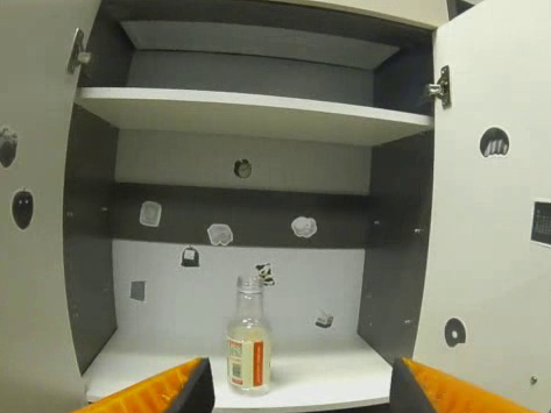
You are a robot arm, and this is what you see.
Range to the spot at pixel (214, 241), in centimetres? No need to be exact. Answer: 67 cm.
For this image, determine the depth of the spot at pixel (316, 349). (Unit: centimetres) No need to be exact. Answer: 64 cm.
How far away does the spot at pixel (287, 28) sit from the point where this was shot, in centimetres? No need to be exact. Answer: 50 cm.
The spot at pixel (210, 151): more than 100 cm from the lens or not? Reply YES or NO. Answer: NO.
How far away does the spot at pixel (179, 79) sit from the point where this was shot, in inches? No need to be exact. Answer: 26 in.
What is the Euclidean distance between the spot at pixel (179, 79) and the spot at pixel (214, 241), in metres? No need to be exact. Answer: 0.36 m.
